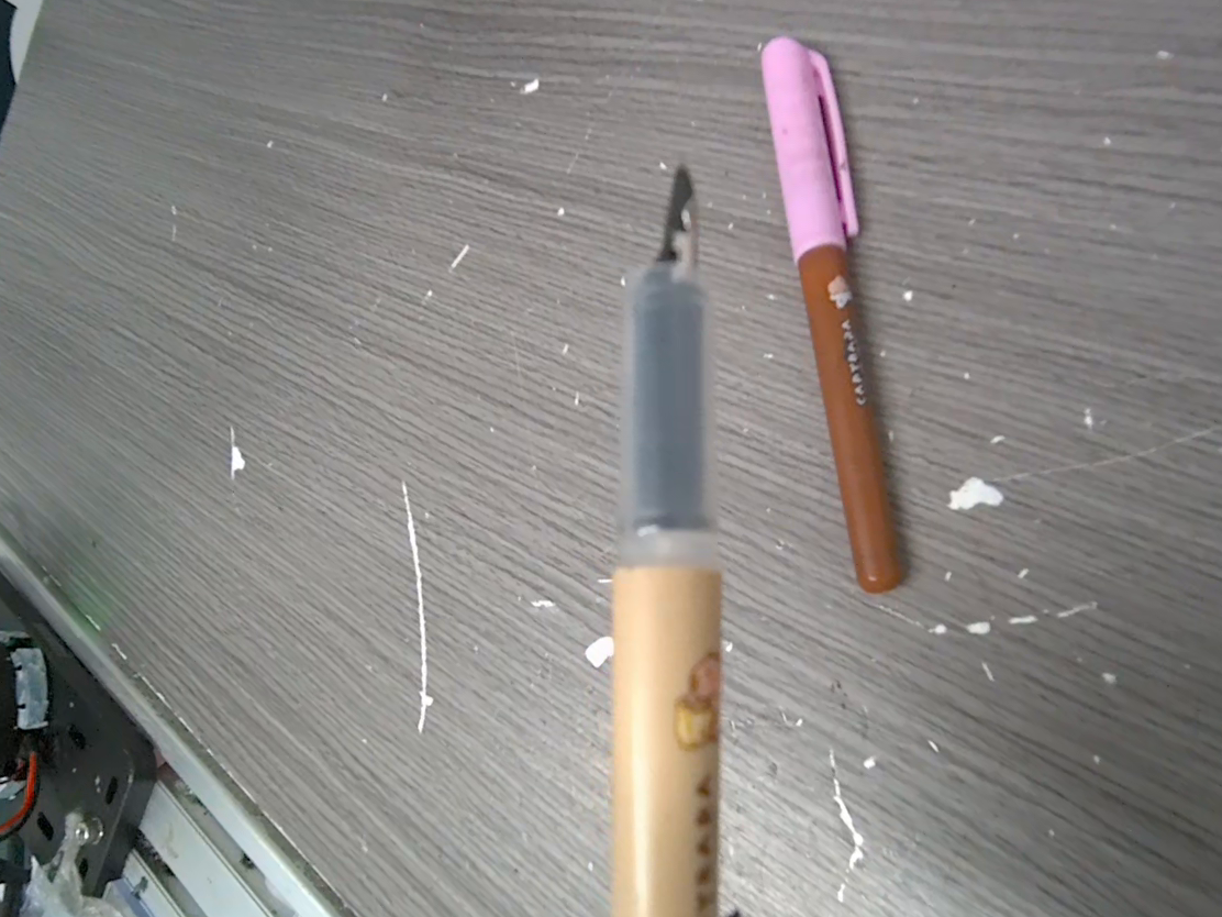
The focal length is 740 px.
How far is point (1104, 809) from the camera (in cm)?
15.2
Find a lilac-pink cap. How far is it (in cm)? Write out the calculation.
Pixel: (792, 69)
Edges: (792, 38), (827, 244)
Size in pixels = √((827 − 792)² + (244 − 38)²) = 209 px
Real size ≈ 5.5 cm
Distance from the camera = focal length × real size ÷ size in pixels = 740 × 5.5 ÷ 209 = 19.5 cm
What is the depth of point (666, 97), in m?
0.222
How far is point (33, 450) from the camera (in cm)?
38.6
